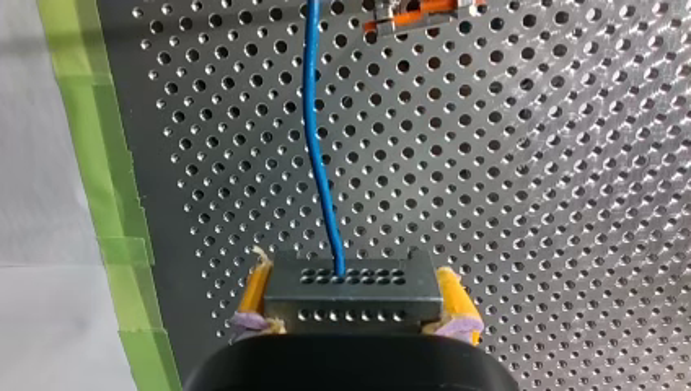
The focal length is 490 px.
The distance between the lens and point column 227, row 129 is 35.3 cm.
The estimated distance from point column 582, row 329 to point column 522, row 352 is 5.2 cm.
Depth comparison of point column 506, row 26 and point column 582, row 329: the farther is point column 582, row 329.
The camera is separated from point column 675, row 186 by 35.3 cm.
